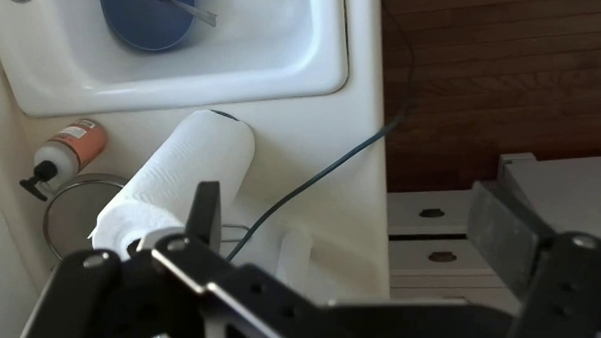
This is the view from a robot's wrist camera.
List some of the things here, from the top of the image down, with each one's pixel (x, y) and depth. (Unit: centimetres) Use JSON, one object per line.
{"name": "white paper towel roll", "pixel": [208, 145], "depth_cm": 63.5}
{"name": "soap pump bottle", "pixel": [67, 152], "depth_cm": 68.8}
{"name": "white drawer cabinet", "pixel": [437, 212], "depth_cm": 149.3}
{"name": "round metal strainer", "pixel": [71, 214], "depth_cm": 79.3}
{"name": "white drawer cabinet", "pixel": [433, 257], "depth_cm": 132.5}

